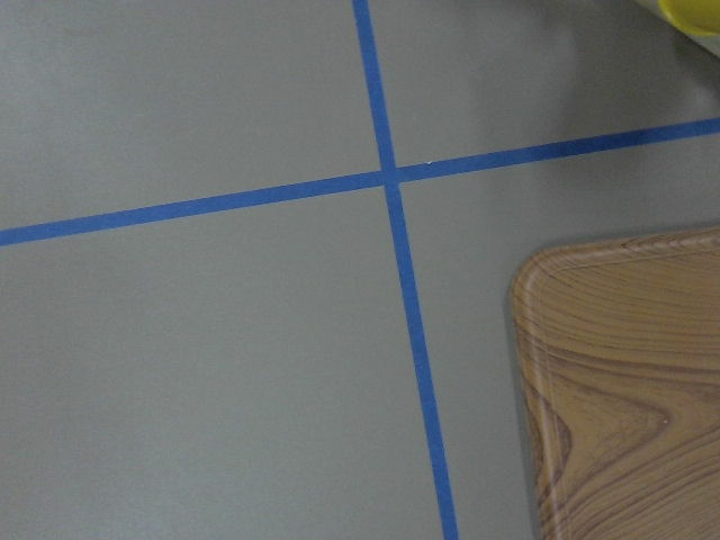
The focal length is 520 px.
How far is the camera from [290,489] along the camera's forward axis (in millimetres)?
344

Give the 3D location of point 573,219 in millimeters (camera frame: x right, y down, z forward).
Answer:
(139, -34, 340)

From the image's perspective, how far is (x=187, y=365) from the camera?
34.1 cm

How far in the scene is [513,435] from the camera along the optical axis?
1.125 ft

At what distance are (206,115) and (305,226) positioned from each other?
9.6cm

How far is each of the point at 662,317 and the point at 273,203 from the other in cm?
25.6

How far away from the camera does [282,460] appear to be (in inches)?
13.51

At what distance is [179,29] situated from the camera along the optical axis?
33.6 cm

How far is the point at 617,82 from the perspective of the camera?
1.111ft

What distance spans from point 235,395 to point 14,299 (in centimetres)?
15.7

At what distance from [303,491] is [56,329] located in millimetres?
193

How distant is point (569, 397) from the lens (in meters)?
0.328

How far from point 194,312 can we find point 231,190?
83 mm

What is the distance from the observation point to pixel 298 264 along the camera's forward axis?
34.0 centimetres

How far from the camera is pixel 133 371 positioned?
1.119 ft

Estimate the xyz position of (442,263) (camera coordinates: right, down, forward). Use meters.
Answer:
(0.054, -0.005, 0.340)

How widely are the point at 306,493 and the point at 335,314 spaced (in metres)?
0.120

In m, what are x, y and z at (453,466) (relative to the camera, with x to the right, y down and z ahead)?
(0.062, 0.128, 0.344)
